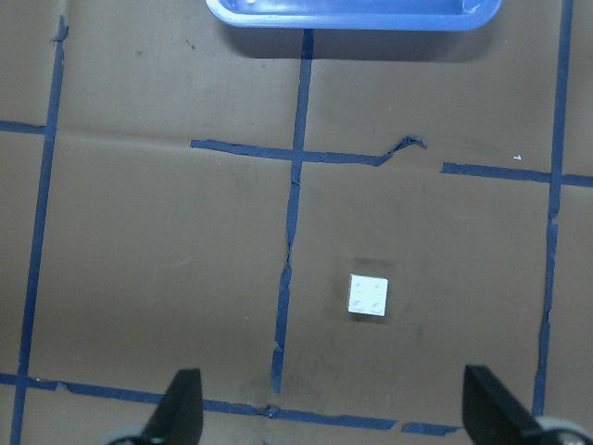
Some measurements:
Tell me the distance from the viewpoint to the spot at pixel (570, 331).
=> 15.2 in
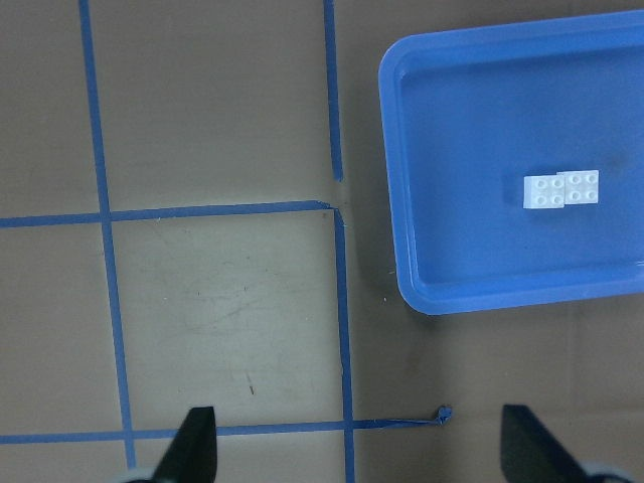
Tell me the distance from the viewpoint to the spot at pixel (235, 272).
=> 19.2 in
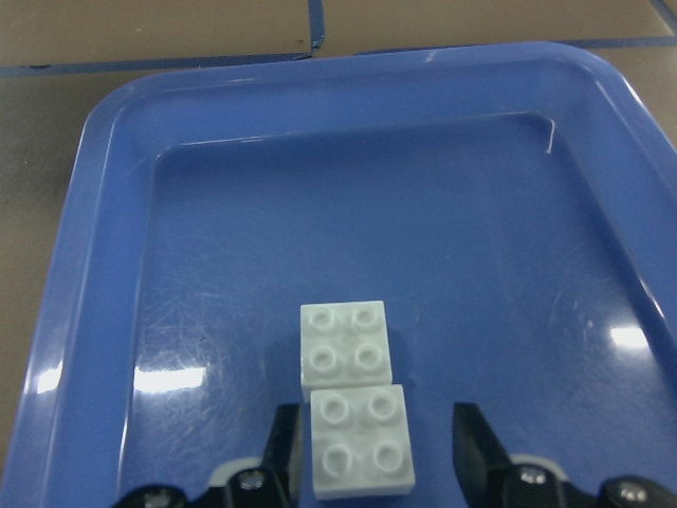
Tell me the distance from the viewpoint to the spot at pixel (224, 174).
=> 10.0 in
